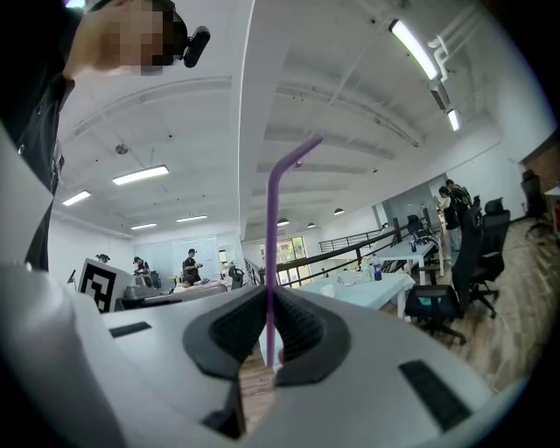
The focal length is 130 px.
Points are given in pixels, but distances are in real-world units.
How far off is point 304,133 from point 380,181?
432.4 centimetres

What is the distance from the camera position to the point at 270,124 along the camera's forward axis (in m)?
2.303

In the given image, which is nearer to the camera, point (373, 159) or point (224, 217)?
point (373, 159)

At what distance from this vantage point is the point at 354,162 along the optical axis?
425.2 centimetres

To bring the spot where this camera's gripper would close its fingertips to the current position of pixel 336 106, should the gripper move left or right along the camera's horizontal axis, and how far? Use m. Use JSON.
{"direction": "right", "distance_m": 1.107}

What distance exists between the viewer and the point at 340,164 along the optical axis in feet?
14.316

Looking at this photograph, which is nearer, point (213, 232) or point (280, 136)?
point (280, 136)

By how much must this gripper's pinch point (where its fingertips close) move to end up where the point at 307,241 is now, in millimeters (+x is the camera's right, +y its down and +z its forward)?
(1959, 1069, 7595)

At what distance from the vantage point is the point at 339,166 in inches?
176.20

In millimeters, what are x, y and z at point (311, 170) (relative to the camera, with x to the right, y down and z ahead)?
(1263, -1825, 4340)

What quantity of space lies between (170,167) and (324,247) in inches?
315.55

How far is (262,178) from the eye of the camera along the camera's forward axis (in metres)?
4.361

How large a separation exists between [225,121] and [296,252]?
274.96 inches

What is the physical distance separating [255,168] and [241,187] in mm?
434

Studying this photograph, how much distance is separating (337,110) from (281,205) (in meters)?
5.029

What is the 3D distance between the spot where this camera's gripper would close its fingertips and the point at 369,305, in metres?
0.891

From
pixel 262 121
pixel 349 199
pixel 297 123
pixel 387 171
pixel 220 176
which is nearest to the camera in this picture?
pixel 262 121

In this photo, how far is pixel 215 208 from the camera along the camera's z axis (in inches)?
217.70

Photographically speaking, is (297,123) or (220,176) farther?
(220,176)

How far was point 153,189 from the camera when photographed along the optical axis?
10.439ft

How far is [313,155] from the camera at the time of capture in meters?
3.638

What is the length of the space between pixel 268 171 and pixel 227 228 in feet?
10.467

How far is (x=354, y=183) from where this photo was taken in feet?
19.030

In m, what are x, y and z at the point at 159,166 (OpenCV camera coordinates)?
(-1.850, -0.896, 1.623)

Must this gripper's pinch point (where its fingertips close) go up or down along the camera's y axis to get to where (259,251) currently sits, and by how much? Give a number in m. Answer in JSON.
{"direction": "down", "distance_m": 1.662}

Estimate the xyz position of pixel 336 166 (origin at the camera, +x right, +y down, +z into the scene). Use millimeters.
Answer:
(2309, -2091, 4469)

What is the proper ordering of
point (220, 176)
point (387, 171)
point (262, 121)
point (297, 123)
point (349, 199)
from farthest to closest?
point (349, 199)
point (387, 171)
point (220, 176)
point (297, 123)
point (262, 121)
